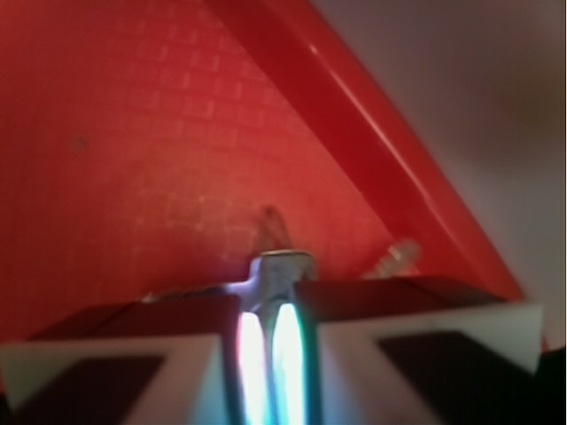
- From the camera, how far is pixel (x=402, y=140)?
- 8.6 centimetres
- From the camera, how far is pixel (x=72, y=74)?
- 8.0 centimetres
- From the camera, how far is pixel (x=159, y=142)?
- 8.4 centimetres
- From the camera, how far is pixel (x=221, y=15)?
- 9.1 centimetres
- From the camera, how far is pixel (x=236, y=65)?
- 9.2 centimetres
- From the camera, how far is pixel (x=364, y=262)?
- 9.5 centimetres
